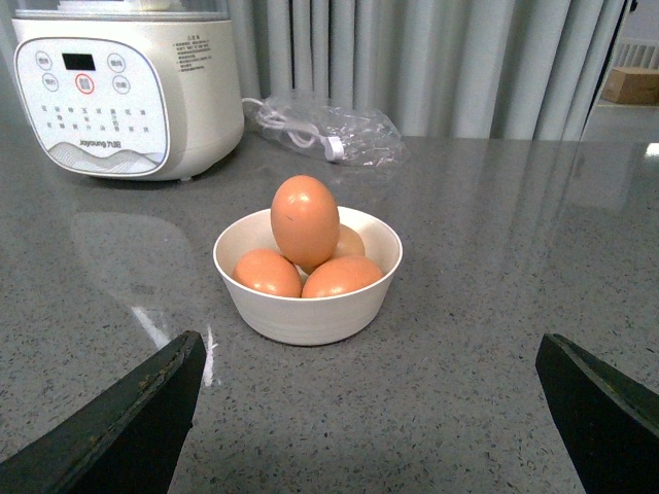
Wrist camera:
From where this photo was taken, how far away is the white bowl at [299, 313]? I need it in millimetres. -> about 221 mm
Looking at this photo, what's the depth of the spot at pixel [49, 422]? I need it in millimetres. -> about 203 mm
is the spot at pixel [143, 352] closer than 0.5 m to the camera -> yes
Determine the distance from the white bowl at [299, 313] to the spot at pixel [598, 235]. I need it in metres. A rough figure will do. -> about 0.31 m
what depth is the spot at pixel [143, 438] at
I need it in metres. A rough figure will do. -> about 0.08 m
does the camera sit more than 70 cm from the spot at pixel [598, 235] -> no
